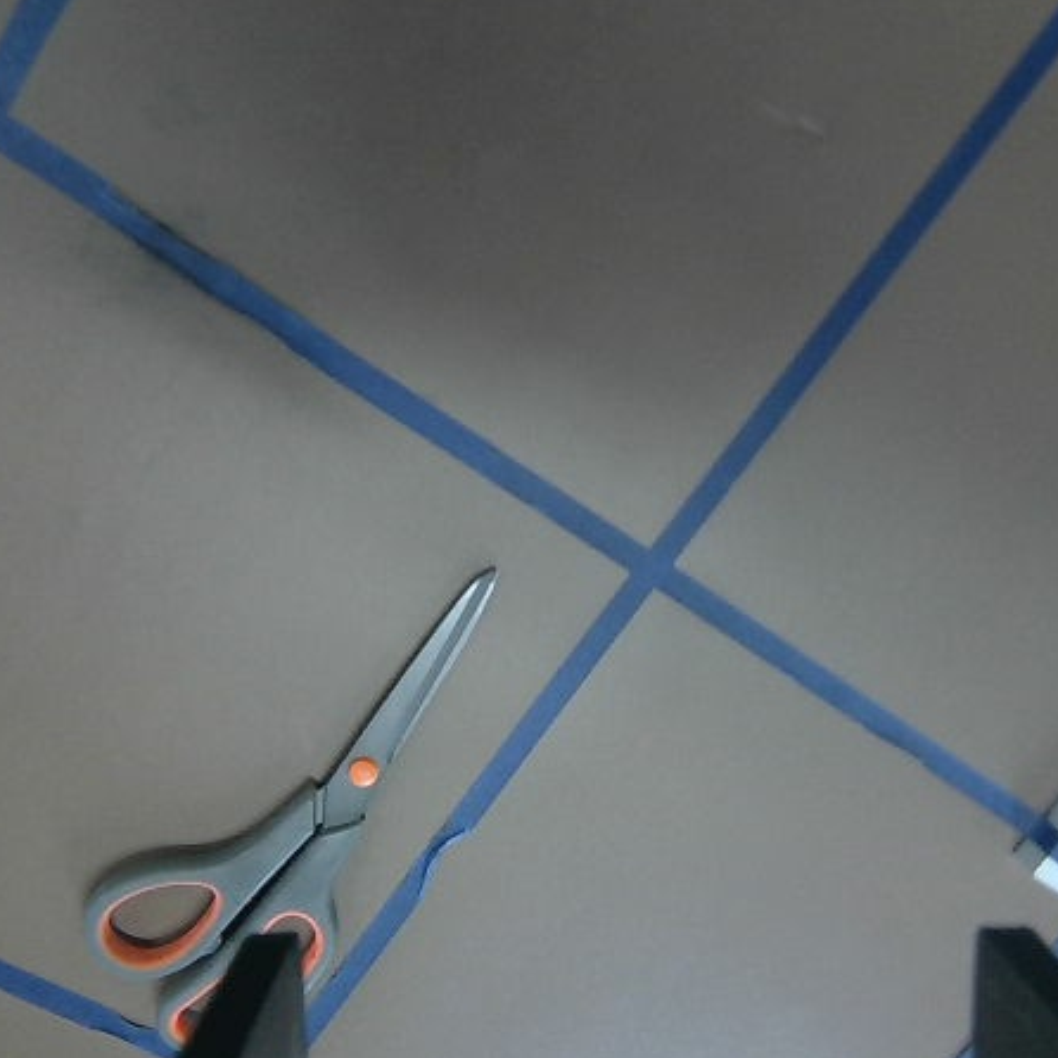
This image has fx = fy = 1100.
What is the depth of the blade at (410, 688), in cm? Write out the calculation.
Physical size ≈ 10.0 cm
Edges: (327, 827), (477, 577)
Size in the image = √((477 − 327)² + (827 − 577)²) = 292 px
Depth = focal length × physical size ÷ size in the image = 1100 × 10.0 ÷ 292 = 37.7 cm
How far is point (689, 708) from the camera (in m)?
0.382
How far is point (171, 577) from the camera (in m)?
0.343
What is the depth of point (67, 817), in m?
0.361
